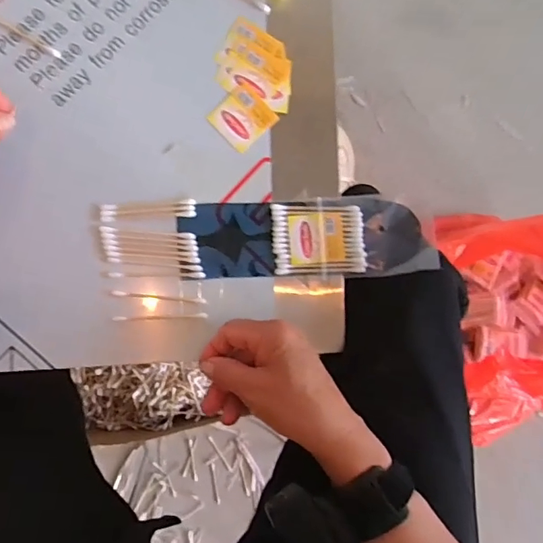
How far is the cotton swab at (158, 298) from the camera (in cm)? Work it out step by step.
Endpoints: (109, 293), (206, 302)
Actual size ≈ 7.6 cm
Size in pixels = √((206 - 109)² + (302 - 293)²) = 97 px
Focal length ≈ 480 px
Distance = focal length × actual size / size in pixels = 480 × 7.6 / 97 = 37.6 cm
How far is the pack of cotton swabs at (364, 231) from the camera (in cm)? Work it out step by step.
Endpoints: (274, 262), (438, 253)
Actual size ≈ 13.3 cm
Size in pixels = √((438 - 274)² + (262 - 253)²) = 164 px
Distance = focal length × actual size / size in pixels = 480 × 13.3 / 164 = 38.9 cm
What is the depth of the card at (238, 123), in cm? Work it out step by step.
Endpoints: (225, 97), (262, 135)
Actual size ≈ 4.4 cm
Size in pixels = √((262 - 225)² + (135 - 97)²) = 53 px
Distance = focal length × actual size / size in pixels = 480 × 4.4 / 53 = 39.8 cm
